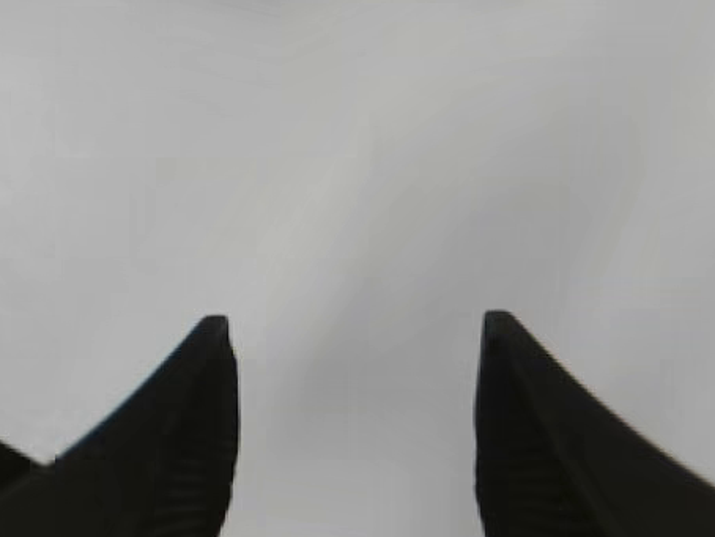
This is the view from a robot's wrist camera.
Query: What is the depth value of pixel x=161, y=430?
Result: 8.6 centimeters
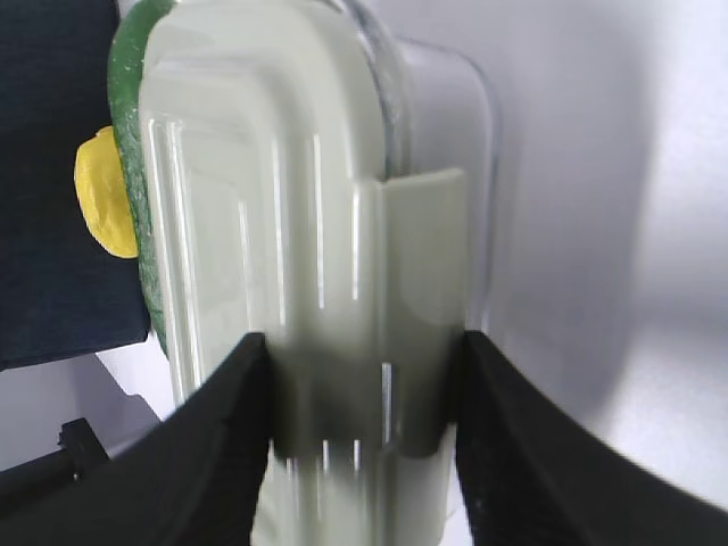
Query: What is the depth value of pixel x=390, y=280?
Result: 9.0 centimeters
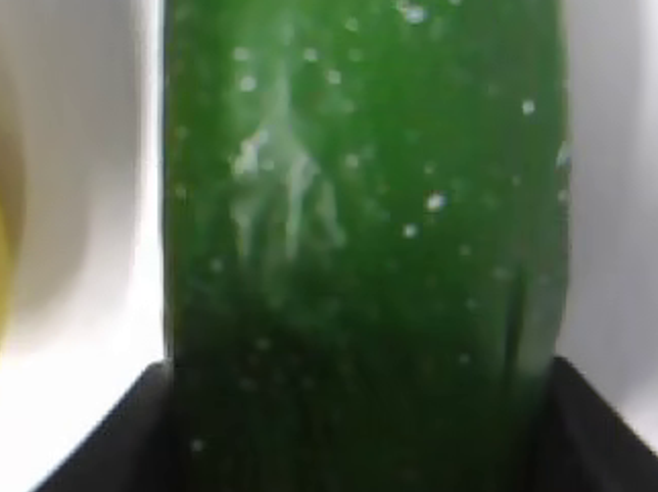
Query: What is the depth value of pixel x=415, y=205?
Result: 7.8 centimeters
